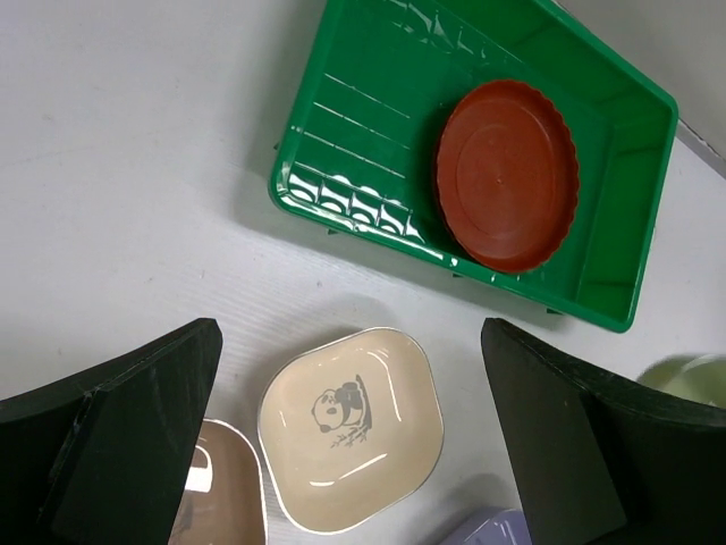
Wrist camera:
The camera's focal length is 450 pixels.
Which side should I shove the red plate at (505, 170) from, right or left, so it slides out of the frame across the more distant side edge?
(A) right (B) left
A
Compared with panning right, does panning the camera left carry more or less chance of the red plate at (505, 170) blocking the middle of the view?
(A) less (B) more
A
